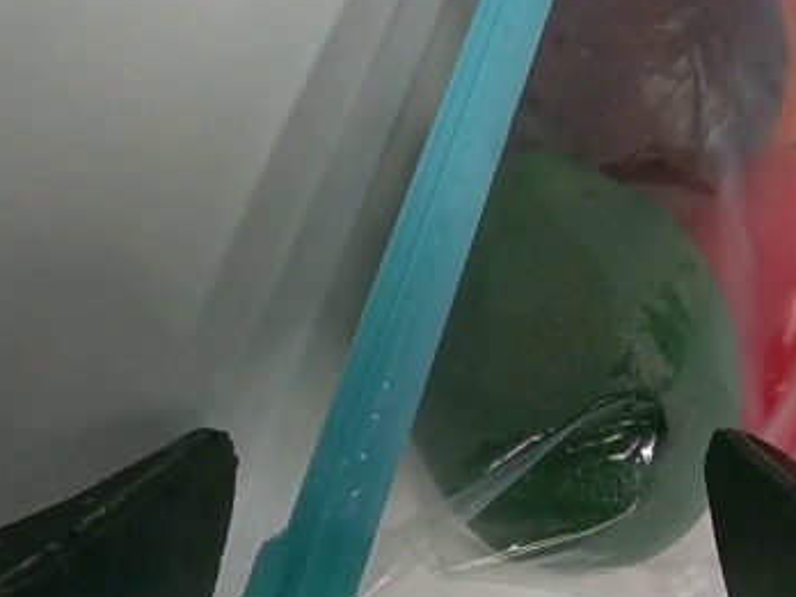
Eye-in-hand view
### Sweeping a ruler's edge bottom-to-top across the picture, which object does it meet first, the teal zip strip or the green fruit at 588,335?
the teal zip strip

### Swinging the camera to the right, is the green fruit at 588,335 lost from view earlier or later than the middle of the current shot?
later

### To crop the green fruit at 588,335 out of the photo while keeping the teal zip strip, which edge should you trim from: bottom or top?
top

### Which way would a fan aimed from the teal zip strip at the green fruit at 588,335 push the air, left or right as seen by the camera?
right

